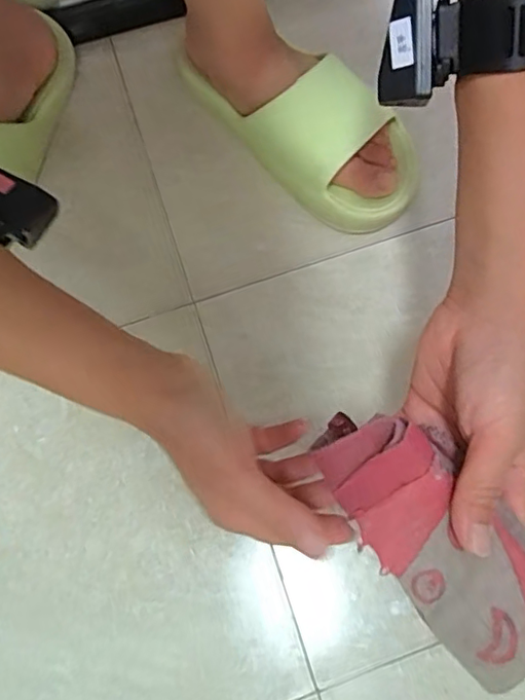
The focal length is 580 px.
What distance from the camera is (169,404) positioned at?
0.307m

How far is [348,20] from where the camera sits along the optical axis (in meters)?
0.587

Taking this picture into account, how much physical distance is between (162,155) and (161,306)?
0.490 feet

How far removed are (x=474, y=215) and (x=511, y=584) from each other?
0.186 metres

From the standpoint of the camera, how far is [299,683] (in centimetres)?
41.8

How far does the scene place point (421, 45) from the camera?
0.290 meters

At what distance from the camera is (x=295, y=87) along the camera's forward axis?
1.497 feet

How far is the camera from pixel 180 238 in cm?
50.9

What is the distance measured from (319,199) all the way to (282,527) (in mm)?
289

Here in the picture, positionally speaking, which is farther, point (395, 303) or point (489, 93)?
point (395, 303)

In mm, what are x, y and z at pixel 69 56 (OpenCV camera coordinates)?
(-180, -276, 535)

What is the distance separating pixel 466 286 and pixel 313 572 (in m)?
0.244

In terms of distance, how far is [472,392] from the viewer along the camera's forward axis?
0.294 meters

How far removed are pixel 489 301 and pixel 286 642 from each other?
0.924 feet

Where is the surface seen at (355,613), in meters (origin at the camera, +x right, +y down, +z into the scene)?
(0.068, 0.186, 0.428)

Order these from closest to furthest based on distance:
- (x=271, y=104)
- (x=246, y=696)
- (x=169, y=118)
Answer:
(x=246, y=696) → (x=271, y=104) → (x=169, y=118)

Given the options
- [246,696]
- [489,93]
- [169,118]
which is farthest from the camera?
[169,118]

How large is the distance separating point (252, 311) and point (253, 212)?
0.094 meters

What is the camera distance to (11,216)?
0.329 metres

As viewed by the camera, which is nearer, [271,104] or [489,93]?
[489,93]

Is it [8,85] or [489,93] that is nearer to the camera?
[489,93]

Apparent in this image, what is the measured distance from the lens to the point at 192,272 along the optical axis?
49.9 centimetres

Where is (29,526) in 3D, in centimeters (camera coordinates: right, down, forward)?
(-17.2, 12.9, 45.3)
